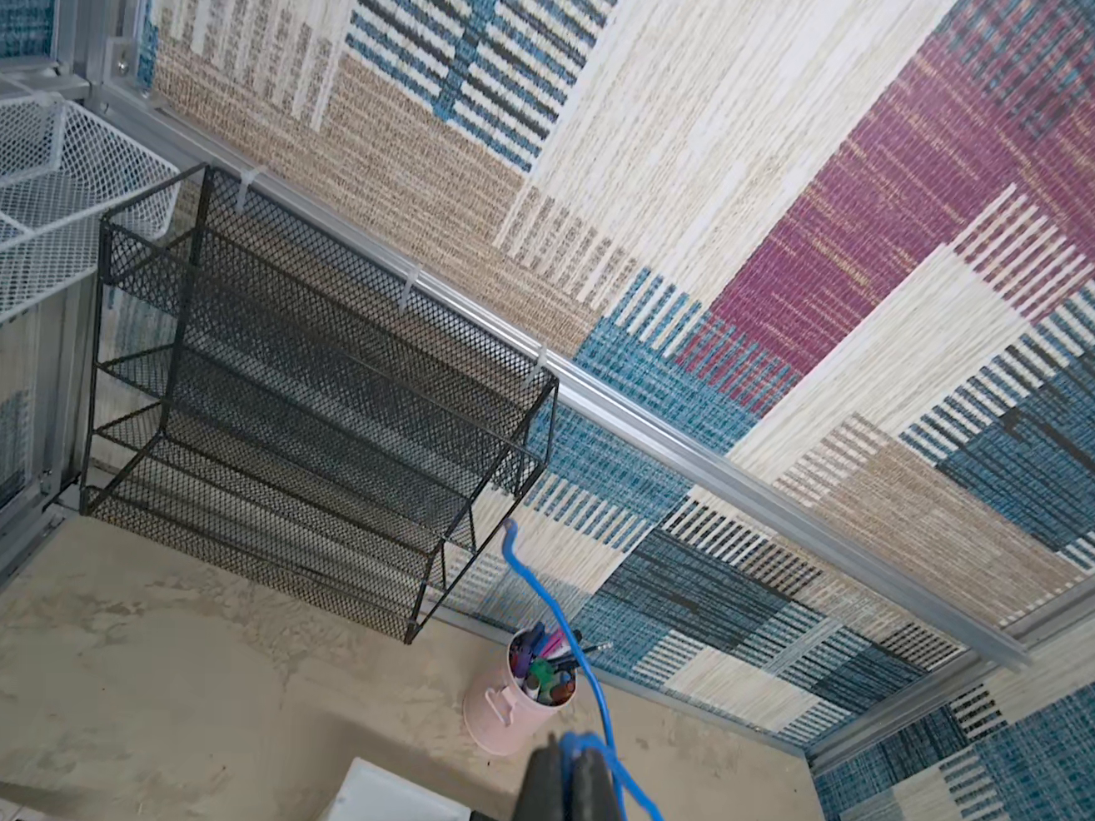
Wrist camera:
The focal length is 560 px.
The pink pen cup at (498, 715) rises 10.4 centimeters from the table.
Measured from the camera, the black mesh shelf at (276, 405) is 59.3 centimeters away.
